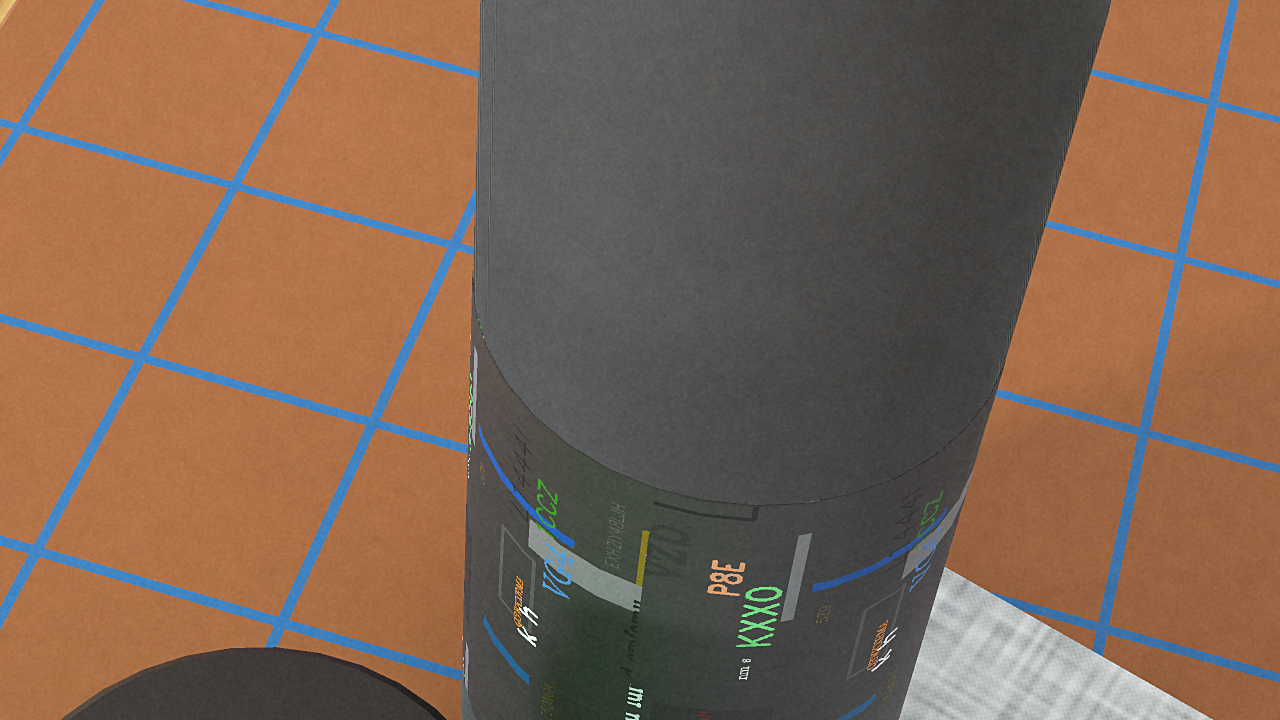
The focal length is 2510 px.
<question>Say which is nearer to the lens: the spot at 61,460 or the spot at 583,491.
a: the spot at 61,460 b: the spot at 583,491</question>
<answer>b</answer>
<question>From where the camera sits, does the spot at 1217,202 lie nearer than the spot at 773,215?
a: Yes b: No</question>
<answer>b</answer>
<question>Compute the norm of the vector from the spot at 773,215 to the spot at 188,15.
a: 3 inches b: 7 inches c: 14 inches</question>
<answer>c</answer>
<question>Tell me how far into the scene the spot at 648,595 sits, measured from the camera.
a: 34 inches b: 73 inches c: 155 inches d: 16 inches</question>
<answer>d</answer>
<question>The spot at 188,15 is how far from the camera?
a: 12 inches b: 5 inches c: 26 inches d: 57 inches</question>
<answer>c</answer>
